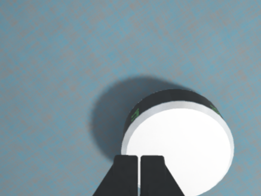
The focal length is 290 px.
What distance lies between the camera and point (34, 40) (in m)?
0.222

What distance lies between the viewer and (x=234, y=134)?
248mm

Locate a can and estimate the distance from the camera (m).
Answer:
(181, 137), 0.210 m

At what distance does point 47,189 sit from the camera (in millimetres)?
273

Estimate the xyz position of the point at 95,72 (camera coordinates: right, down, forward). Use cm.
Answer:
(-2.7, -2.0, 23.0)

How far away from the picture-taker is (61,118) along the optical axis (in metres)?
0.246

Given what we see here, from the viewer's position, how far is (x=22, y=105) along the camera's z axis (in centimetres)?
24.2

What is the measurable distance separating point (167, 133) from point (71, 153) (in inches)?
3.77

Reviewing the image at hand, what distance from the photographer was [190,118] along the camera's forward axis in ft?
0.671

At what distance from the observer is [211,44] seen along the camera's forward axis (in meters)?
0.220

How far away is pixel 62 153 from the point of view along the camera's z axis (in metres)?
0.258

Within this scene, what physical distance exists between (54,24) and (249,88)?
16.1cm

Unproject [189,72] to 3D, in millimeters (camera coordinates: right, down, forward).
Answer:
(47, -20, 229)
